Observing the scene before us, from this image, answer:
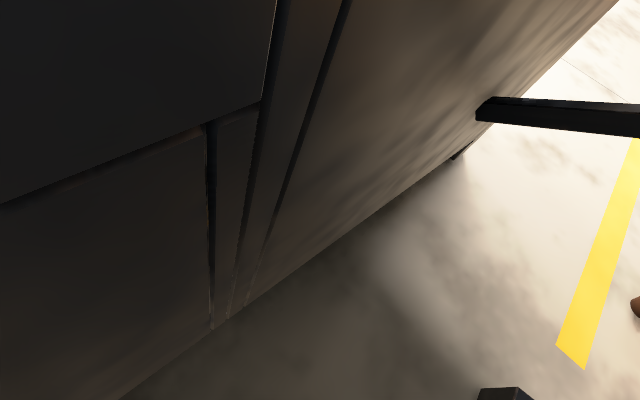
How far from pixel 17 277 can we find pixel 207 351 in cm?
52.4

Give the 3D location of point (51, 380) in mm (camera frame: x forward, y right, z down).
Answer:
(231, -176, 119)

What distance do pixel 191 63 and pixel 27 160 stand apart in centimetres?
4.9

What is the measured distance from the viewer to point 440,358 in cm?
68.9

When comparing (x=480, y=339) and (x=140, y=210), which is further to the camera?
(x=480, y=339)

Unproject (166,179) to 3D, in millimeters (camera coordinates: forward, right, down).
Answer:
(138, -60, -8)

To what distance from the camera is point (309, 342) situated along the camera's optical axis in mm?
640

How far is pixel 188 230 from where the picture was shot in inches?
7.41

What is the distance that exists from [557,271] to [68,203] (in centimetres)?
103.0

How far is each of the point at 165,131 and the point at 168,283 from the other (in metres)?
0.149

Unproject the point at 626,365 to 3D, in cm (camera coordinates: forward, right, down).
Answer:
(79.2, 69.2, 37.4)

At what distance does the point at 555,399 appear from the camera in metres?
0.709

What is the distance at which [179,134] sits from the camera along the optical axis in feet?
0.411

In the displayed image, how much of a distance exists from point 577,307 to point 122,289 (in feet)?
3.238

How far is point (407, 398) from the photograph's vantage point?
63.7 cm

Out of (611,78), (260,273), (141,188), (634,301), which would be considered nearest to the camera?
(141,188)

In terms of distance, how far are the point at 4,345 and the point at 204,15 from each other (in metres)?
0.170

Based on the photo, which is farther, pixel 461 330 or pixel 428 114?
pixel 461 330

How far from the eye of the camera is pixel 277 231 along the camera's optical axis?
0.313 meters

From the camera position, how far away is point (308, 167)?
23.5cm

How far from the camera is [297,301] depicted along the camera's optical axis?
0.670 m

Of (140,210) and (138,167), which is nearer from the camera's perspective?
(138,167)

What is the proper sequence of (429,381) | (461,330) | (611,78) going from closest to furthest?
(429,381)
(461,330)
(611,78)
